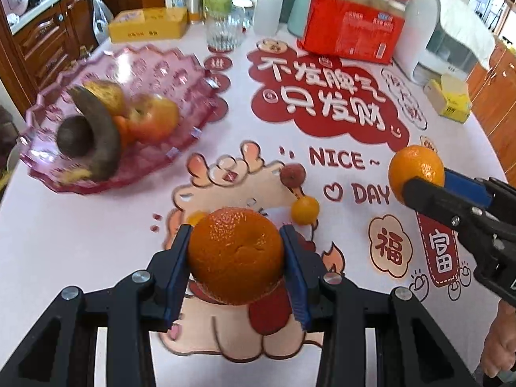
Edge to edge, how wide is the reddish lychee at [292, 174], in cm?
3.2 cm

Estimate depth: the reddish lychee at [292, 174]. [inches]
11.3 in

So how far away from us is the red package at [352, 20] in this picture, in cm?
42.3 cm

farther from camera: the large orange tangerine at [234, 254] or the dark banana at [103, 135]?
The dark banana

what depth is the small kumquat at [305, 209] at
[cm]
26.2 cm

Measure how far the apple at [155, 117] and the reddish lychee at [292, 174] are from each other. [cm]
17.5 cm

